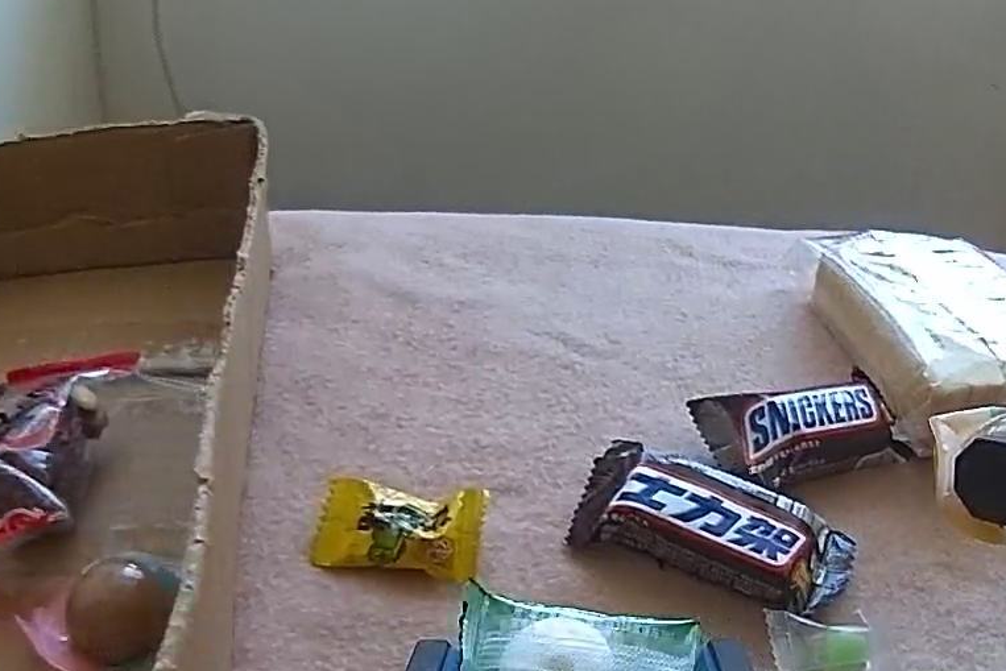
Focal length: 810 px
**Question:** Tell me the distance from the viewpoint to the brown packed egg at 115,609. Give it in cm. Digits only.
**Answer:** 17

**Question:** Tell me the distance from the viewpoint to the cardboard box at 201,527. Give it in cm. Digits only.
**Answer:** 14

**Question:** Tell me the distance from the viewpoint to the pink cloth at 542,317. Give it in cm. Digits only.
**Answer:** 31

